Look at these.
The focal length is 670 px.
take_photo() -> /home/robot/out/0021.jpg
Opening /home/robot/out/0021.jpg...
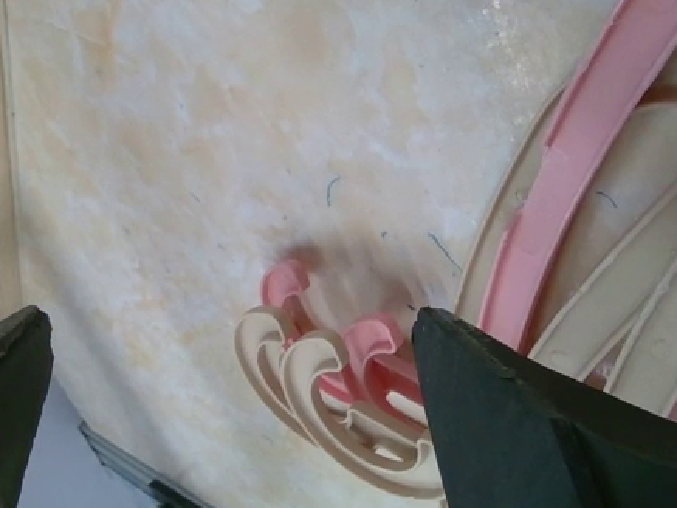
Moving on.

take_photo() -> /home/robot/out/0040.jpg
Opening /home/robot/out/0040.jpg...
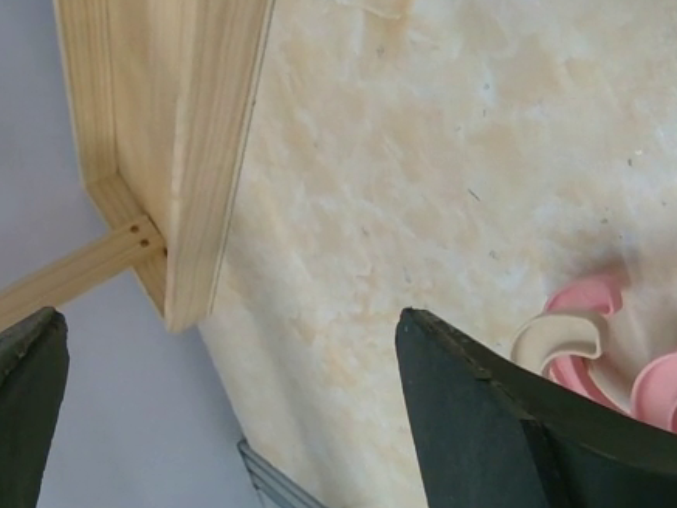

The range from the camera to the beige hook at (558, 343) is 26.0cm.
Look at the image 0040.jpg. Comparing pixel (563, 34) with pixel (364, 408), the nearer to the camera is pixel (563, 34).
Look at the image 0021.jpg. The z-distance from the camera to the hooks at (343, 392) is 28.0cm.
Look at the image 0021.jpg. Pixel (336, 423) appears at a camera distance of 28.5cm.
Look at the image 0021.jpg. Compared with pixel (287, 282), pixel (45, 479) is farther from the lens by 60.9cm.
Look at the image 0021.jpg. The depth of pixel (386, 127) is 23.2cm.
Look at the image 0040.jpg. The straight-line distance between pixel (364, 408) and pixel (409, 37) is 31.6cm.
